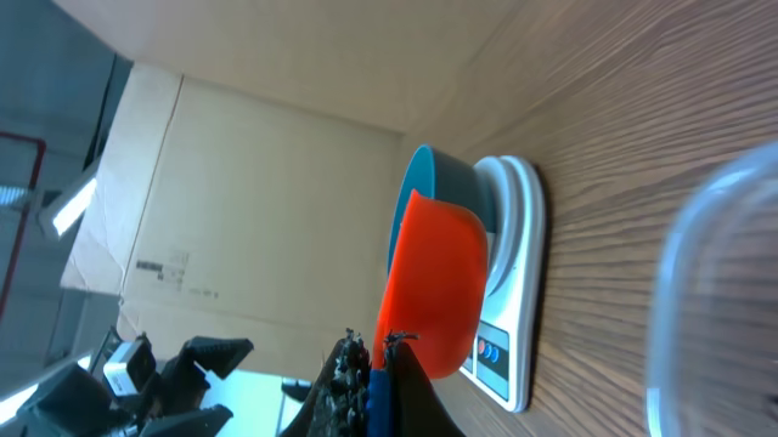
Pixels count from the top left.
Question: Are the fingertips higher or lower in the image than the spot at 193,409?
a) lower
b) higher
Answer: b

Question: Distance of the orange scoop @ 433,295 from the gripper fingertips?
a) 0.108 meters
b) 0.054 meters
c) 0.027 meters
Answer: c

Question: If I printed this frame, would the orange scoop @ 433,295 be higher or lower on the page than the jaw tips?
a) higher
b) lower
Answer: a

